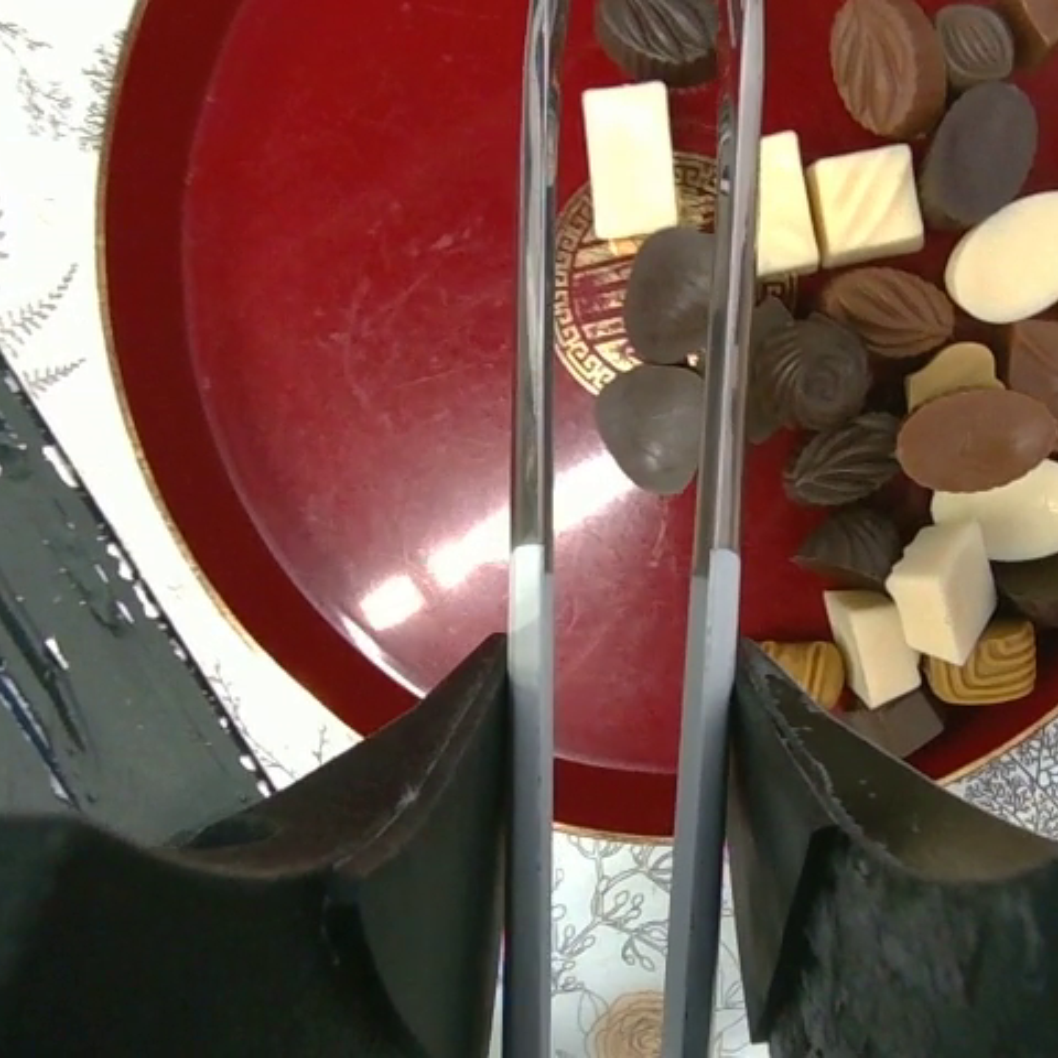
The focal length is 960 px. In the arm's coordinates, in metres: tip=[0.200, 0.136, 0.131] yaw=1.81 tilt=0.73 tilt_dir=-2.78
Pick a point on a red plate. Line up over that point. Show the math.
Red plate: at (316, 126)
Spot straight below the gripper: (674, 539)
Offset right in the picture ≈ -0.100 m
Offset up in the picture ≈ 0.115 m
Picture right, in the arm's axes = (cos(yaw), sin(yaw)) = (cos(1.81), sin(1.81)) = (-0.237, 0.972)
Picture up, in the arm's axes = (-sin(yaw), cos(yaw)) = (-0.972, -0.237)
Move = offset right × picture right + offset up × picture up = -0.100 × (-0.237, 0.972) + 0.115 × (-0.972, -0.237) = (-0.088, -0.124) m
Target = tip + move = (0.200, 0.136) + (-0.088, -0.124) = (0.112, 0.012) m
Length of the move = √((-0.088)² + (-0.124)²) = 0.152 m
Lined up to begin with (within 0.02 m)? 0.152 ≥ 0.02, so no
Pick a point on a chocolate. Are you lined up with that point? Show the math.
Chocolate: at (887, 45)
Spot straight below the gripper: (674, 539)
Offset right in the picture ≈ 0.052 m
Offset up in the picture ≈ 0.123 m
Picture right, in the arm's axes = (cos(yaw), sin(yaw)) = (cos(1.81), sin(1.81)) = (-0.237, 0.972)
Picture up, in the arm's axes = (-sin(yaw), cos(yaw)) = (-0.972, -0.237)
Move = offset right × picture right + offset up × picture up = 0.052 × (-0.237, 0.972) + 0.123 × (-0.972, -0.237) = (-0.132, 0.021) m
Target = tip + move = (0.200, 0.136) + (-0.132, 0.021) = (0.068, 0.157) m
Length of the move = √((-0.132)² + 0.021²) = 0.134 m
Lined up (within 0.02 m)? 0.134 ≥ 0.02, so no
